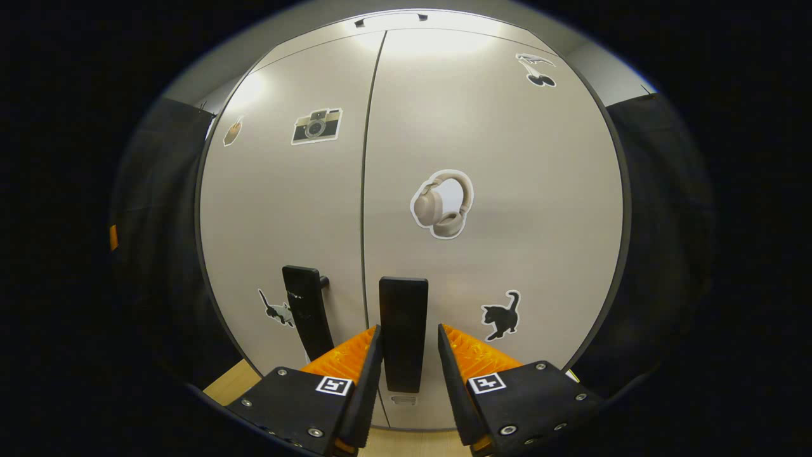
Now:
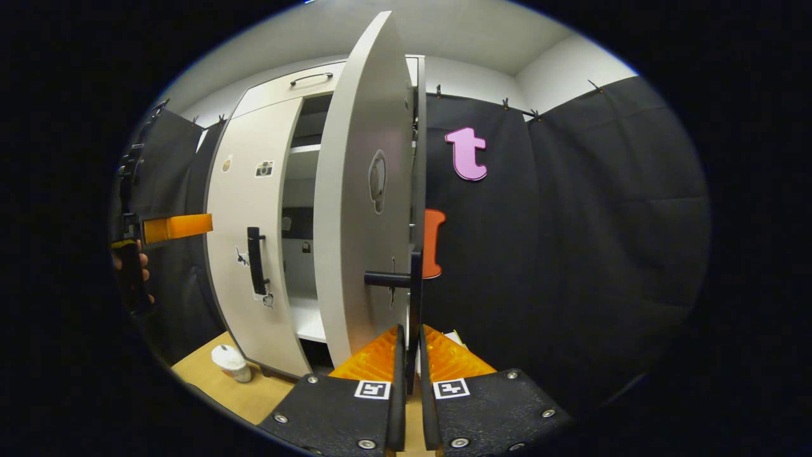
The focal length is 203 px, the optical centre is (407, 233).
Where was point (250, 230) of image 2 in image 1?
[293, 273]
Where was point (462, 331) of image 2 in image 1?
hidden
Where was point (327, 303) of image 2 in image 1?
moved
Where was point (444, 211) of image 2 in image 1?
hidden
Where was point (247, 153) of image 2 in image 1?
[273, 105]
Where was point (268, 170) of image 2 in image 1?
[326, 127]
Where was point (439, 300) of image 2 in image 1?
hidden
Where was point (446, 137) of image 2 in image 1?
hidden
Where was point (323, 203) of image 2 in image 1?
moved
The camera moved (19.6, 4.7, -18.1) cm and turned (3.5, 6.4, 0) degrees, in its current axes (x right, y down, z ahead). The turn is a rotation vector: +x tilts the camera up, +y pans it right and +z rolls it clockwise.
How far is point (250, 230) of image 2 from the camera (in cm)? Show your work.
Same point in image 1: (293, 273)
Lens distortion: too large to triangulate
Depth ≈ 29.6 cm
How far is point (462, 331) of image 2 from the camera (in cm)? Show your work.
Same point in image 1: hidden, so can't triangulate
Depth ≈ 83.9 cm
